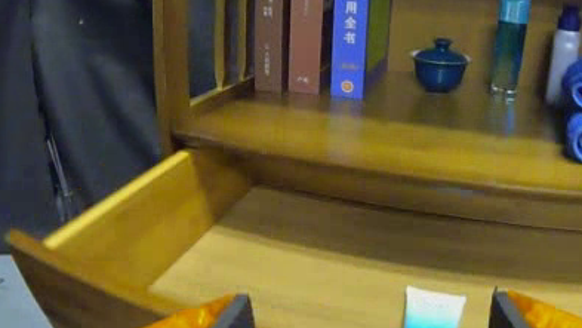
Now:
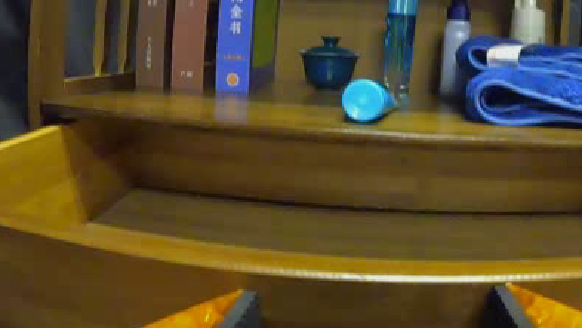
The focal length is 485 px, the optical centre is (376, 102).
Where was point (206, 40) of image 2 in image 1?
[322, 46]
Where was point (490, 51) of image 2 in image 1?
out of view
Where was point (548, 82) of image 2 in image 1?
out of view
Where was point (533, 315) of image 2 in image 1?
on the gripper
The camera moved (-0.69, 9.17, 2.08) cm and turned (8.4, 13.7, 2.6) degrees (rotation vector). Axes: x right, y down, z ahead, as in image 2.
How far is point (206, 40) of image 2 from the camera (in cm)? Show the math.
In image 1: (322, 46)
Lens distortion: too large to triangulate
Depth ~ 49.9 cm
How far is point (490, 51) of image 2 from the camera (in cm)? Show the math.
In image 1: out of view, so can't triangulate
Depth ~ 41.2 cm
